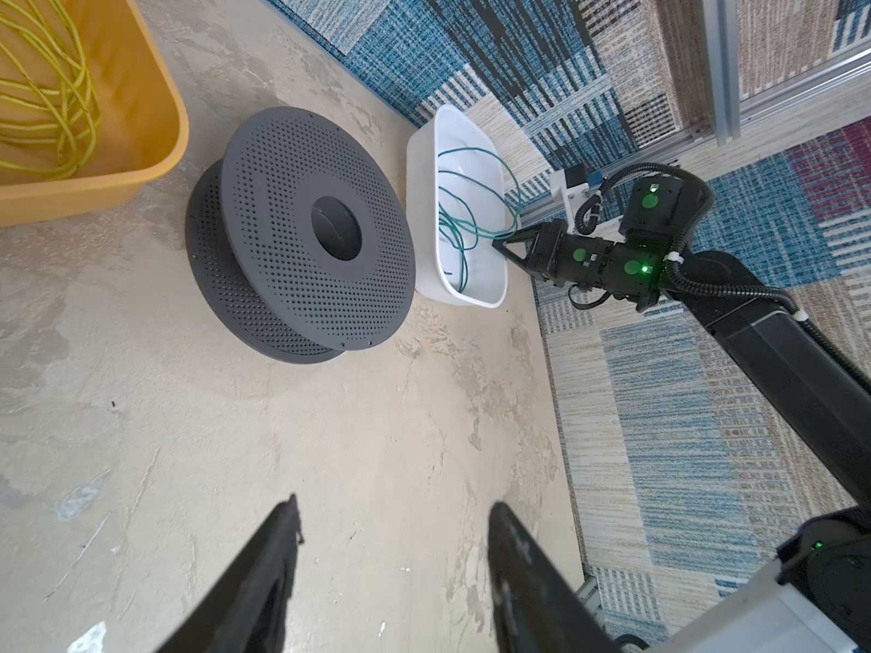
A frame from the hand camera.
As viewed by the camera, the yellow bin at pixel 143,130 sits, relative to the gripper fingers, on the left.
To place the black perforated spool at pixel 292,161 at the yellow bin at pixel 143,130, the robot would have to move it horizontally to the left in the image.
